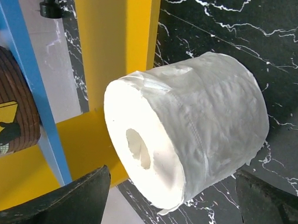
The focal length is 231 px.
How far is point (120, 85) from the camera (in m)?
0.16
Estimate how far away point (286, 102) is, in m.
0.18
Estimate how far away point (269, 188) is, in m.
0.10
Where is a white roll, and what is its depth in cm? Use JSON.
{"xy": [190, 129], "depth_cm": 14.7}
